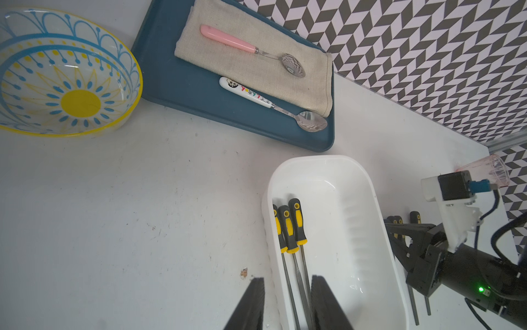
the blue tray located at (183, 85) distance (gripper tips): 287 mm.
